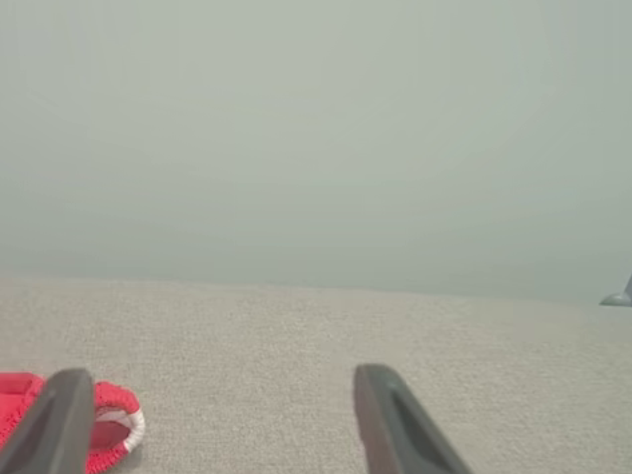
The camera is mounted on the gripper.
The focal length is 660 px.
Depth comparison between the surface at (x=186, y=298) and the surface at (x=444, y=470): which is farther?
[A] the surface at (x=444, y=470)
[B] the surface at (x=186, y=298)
B
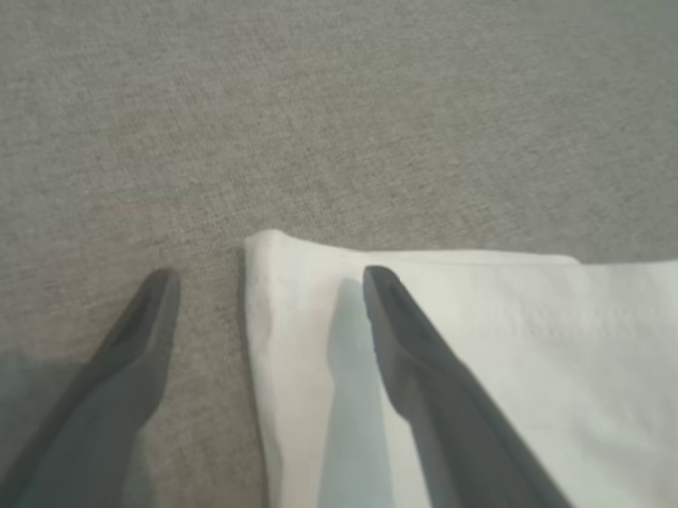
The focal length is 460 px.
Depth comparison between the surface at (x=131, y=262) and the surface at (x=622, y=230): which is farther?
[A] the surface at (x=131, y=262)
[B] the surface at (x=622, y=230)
B
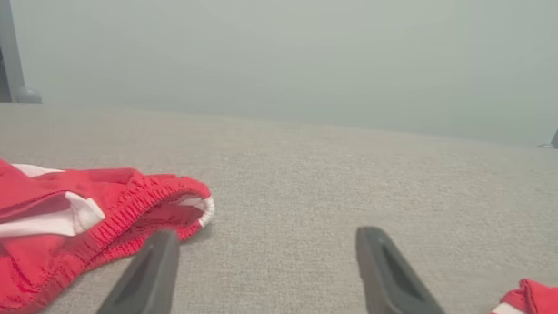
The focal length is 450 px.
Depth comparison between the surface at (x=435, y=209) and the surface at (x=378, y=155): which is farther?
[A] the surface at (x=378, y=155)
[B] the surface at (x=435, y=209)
A
